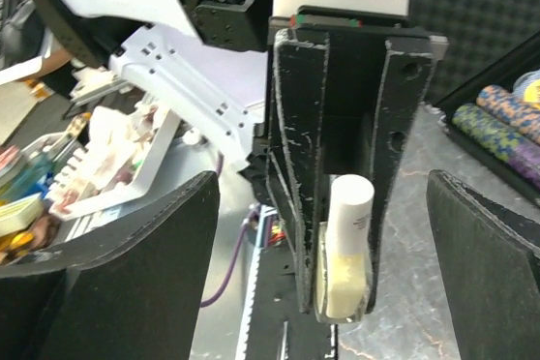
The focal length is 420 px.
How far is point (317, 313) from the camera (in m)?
0.181
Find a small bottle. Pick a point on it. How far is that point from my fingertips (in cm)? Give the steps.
Where the fingertips would meet: pixel (323, 177), depth ~ 15.0 cm
Small bottle: pixel (345, 264), depth ~ 16.7 cm
Ahead = object depth - fingertip depth = 16.7 - 15.0 = 1.7 cm
Right of the fingertips ~ 0.9 cm
Down from the fingertips ~ 3.7 cm
Straight-line distance = sqrt(ahead**2 + right**2 + down**2) = sqrt(1.7**2 + 0.9**2 + 3.7**2) = 4.2 cm
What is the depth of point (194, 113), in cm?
47.9
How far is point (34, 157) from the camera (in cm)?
276.3
